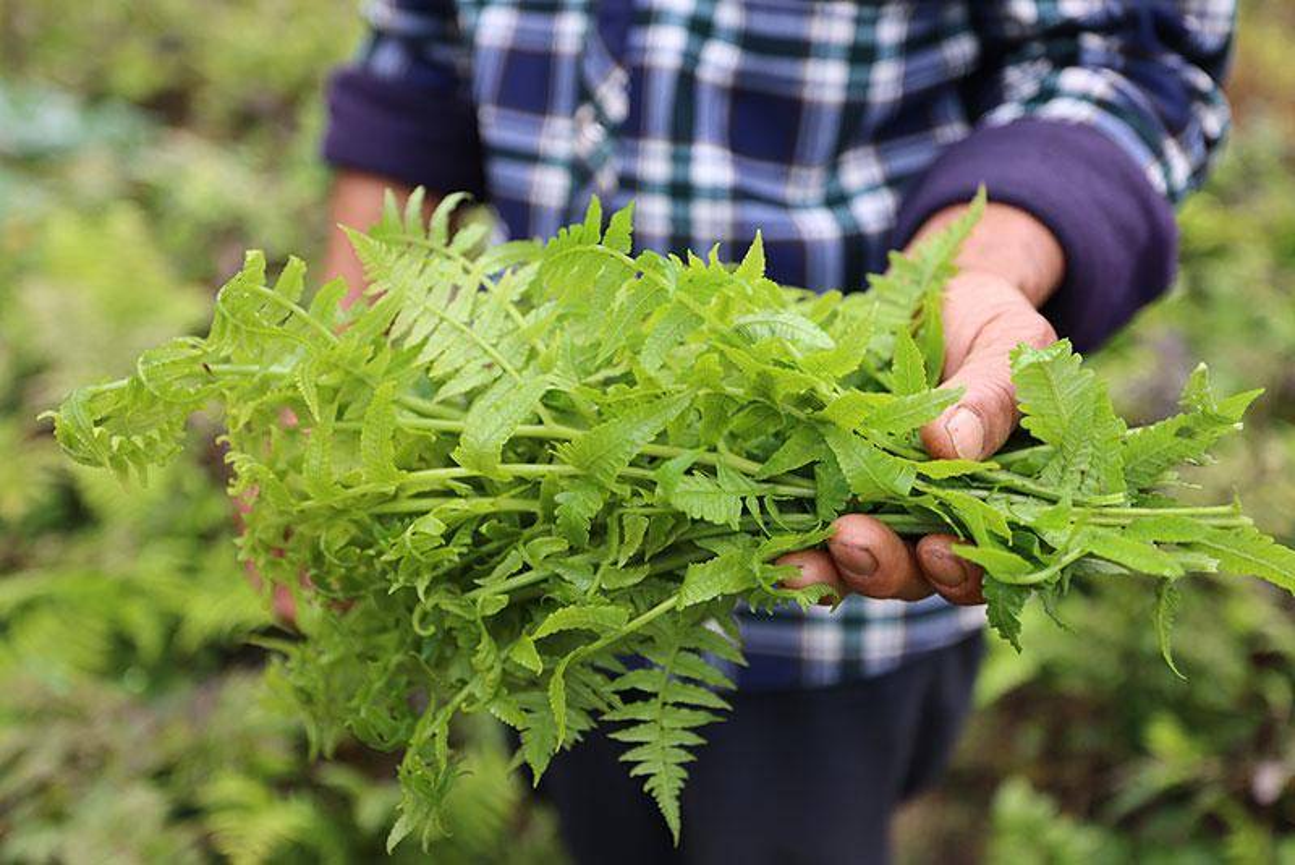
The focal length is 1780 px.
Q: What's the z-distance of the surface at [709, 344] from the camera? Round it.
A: roughly 68 centimeters
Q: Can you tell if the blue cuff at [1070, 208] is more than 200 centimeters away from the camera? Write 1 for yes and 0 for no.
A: 0
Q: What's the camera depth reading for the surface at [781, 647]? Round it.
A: roughly 96 centimeters
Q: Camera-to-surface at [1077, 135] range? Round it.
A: roughly 88 centimeters
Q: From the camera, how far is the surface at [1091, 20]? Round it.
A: roughly 91 centimeters
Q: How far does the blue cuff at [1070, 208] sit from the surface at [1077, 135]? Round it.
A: roughly 5 centimeters
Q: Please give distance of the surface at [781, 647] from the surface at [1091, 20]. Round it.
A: roughly 37 centimeters
